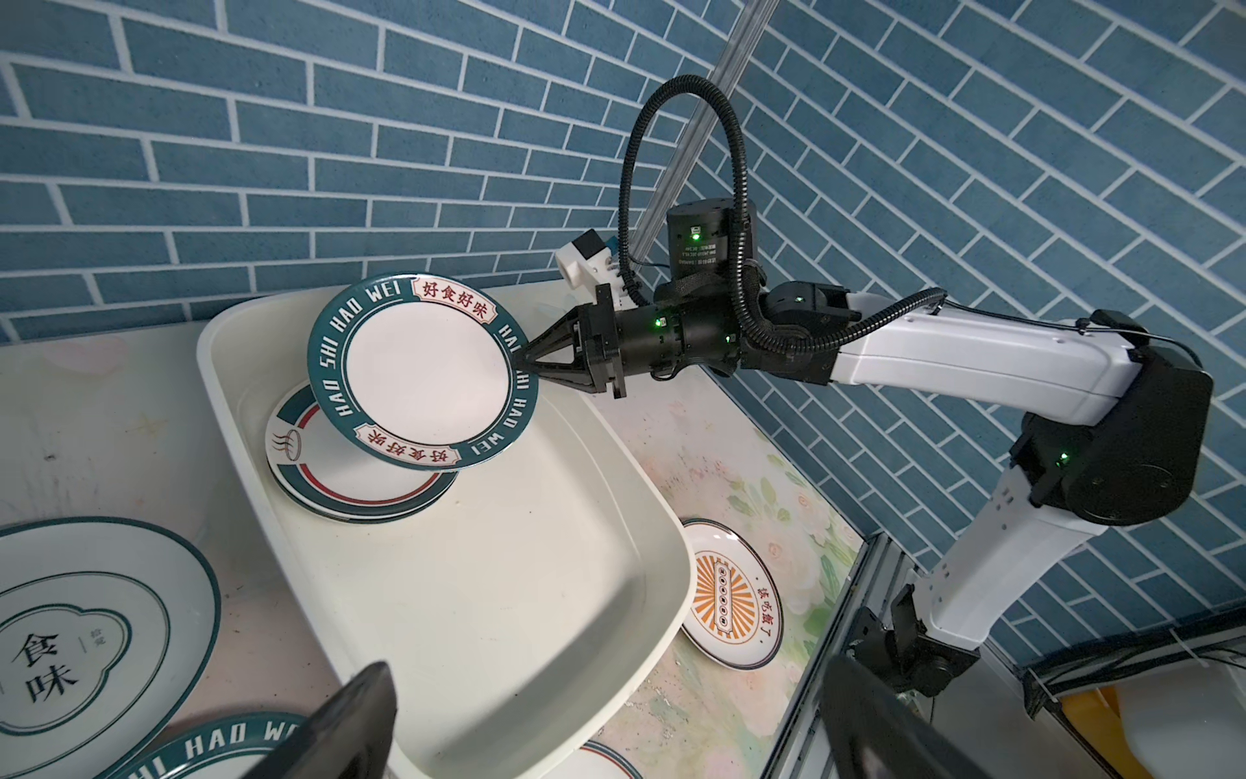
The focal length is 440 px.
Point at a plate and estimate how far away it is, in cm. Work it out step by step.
Location: (417, 385)
Edges: (422, 274), (422, 469)
Apparent size = 469 - 274 = 195 px
Physical size ~ 17.0 cm
Depth = focal length * physical size / apparent size = 440 * 17.0 / 195 = 38.4 cm
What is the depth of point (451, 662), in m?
0.374
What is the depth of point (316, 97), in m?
0.425
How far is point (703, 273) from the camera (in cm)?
34.4
